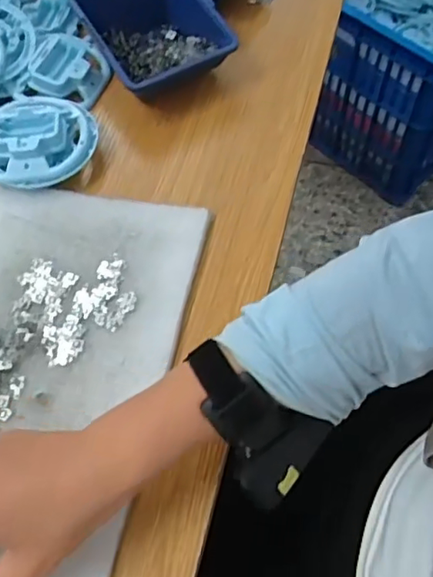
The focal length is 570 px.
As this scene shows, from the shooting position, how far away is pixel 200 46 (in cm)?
56.1

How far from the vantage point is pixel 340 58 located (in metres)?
1.163

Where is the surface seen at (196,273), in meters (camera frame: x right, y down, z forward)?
(-0.017, -0.012, 0.463)

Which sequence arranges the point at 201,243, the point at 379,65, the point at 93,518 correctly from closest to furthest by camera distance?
the point at 93,518 → the point at 201,243 → the point at 379,65

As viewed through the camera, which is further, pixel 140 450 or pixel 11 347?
pixel 11 347

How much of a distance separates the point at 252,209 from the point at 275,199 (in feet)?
0.082

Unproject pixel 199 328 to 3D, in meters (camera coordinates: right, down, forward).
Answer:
(-0.013, 0.030, 0.442)

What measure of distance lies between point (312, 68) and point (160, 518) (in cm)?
45.0

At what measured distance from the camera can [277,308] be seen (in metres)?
0.342

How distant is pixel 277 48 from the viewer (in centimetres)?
59.2

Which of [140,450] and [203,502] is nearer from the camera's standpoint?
[140,450]

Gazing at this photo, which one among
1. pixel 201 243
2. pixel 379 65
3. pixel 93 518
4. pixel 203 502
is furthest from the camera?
pixel 379 65

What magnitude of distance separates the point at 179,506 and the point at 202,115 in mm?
351

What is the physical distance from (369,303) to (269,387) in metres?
0.075

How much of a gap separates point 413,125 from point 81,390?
3.211ft

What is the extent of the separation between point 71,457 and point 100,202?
23.9 centimetres

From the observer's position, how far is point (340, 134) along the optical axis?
1.341m

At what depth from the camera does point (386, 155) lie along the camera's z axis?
1264mm

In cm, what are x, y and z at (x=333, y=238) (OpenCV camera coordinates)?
(26.6, -11.4, 128.8)

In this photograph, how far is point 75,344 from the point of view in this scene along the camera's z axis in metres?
0.428

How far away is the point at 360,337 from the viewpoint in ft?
1.088

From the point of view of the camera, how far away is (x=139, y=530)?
1.234ft

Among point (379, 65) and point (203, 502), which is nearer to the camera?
point (203, 502)
